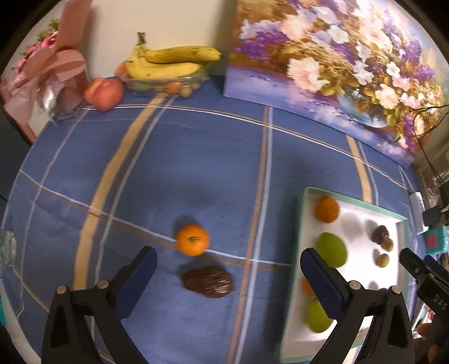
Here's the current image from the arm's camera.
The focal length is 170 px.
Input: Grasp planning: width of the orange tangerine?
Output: 0.038 metres
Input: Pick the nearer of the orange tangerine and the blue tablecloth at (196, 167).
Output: The orange tangerine
